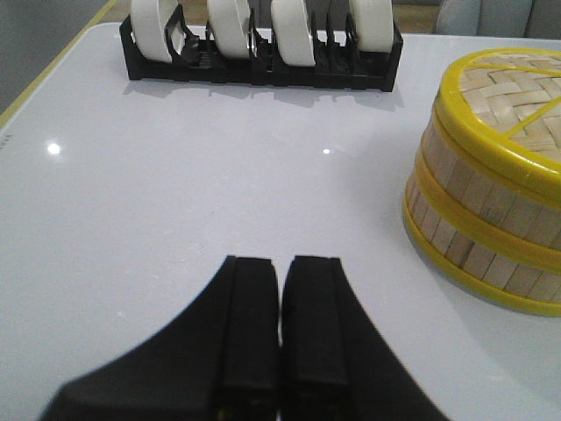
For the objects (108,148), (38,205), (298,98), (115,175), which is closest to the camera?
(38,205)

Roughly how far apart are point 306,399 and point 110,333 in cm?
31.3

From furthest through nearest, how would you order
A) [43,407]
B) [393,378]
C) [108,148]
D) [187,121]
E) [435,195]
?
[187,121]
[108,148]
[435,195]
[43,407]
[393,378]

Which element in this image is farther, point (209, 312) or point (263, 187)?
point (263, 187)

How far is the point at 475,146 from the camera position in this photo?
0.327 meters

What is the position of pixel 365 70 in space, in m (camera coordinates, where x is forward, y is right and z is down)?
(0.664, 0.129, -0.185)

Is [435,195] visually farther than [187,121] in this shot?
No

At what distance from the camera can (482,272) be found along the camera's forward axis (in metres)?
0.371

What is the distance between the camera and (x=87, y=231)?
42.2 centimetres

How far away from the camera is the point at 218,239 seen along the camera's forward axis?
0.421 metres

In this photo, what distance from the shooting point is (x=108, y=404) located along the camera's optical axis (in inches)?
2.39

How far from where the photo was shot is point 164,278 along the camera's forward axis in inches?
15.17

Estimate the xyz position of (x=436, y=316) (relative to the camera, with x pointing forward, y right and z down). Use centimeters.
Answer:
(36.8, 13.2, 10.6)

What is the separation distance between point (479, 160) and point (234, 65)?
42.5 centimetres

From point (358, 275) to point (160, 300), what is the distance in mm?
177

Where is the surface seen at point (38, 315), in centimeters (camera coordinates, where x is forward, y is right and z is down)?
(35.3, -19.8, 10.1)

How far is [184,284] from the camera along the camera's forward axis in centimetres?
38.1

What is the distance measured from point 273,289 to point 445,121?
0.989 ft

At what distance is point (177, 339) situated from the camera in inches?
3.12

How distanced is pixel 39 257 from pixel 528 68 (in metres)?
0.463

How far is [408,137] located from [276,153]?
17.9cm

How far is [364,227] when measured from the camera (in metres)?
0.443

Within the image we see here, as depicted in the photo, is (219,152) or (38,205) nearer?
(38,205)
